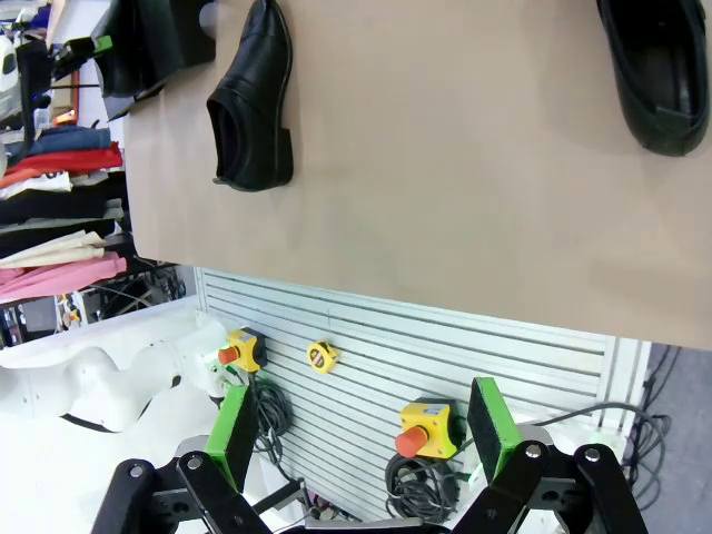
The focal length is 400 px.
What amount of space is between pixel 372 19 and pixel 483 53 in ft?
0.464

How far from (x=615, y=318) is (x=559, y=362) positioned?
19.2cm

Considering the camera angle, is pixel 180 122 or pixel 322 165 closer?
pixel 322 165

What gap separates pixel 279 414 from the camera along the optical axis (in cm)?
89.8

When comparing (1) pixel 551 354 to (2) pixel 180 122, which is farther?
(2) pixel 180 122

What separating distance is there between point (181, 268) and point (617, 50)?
118.29 inches

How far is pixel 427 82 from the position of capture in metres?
0.366

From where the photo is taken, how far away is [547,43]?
28.1 centimetres

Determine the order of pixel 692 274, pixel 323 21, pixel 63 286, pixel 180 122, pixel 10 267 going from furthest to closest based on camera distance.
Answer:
1. pixel 63 286
2. pixel 10 267
3. pixel 180 122
4. pixel 323 21
5. pixel 692 274

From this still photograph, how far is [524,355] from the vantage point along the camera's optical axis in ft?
1.656

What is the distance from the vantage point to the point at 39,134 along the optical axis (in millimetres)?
1280

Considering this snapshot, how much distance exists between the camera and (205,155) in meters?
0.655

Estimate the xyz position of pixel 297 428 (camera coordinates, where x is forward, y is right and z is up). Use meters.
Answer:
(0.907, -0.139, -0.367)

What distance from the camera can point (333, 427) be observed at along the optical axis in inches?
32.12

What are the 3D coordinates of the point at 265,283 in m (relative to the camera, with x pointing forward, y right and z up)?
(0.856, -0.195, -0.020)

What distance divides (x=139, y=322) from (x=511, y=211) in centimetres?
197.0

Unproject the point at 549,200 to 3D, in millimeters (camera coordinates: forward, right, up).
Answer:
(321, 167, 64)

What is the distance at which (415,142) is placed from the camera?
15.51 inches

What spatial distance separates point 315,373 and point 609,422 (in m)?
0.562

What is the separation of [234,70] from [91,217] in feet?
4.890

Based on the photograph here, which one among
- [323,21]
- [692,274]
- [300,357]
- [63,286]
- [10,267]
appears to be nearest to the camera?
[692,274]

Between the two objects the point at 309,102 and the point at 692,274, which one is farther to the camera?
the point at 309,102

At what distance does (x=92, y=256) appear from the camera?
1579 millimetres
